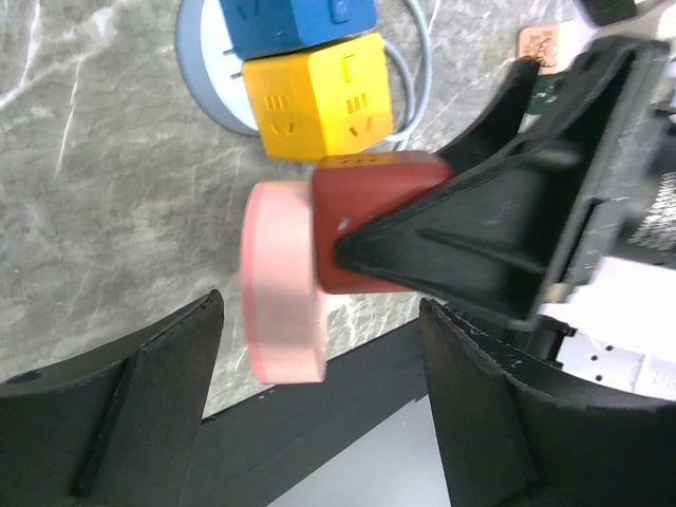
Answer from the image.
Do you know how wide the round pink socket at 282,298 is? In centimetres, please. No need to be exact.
Something like 3 centimetres.
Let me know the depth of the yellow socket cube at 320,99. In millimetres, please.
Depth: 211 millimetres.
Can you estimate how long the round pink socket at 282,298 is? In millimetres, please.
My estimate is 88 millimetres.
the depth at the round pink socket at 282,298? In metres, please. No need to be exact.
It's roughly 0.16 metres from the lens.
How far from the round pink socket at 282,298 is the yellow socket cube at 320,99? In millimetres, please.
approx 109 millimetres
